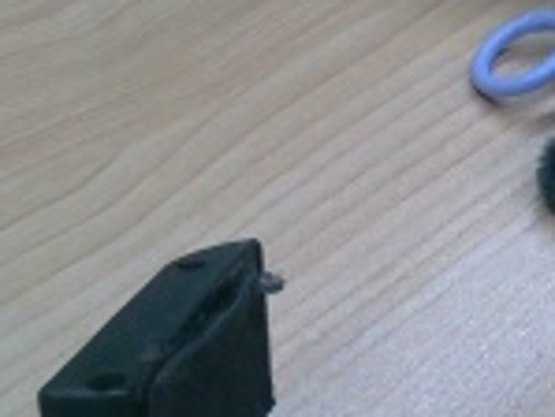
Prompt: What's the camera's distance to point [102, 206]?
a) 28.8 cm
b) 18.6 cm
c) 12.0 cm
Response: b

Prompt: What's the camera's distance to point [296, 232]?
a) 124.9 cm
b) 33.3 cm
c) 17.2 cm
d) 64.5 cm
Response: c

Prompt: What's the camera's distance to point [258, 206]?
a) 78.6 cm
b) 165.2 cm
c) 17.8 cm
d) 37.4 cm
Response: c

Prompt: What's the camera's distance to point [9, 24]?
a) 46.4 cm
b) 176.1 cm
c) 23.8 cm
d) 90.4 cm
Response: c

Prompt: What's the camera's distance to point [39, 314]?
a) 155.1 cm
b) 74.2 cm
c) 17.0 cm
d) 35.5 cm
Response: c

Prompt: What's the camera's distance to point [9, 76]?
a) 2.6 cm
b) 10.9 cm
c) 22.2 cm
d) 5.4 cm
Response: c

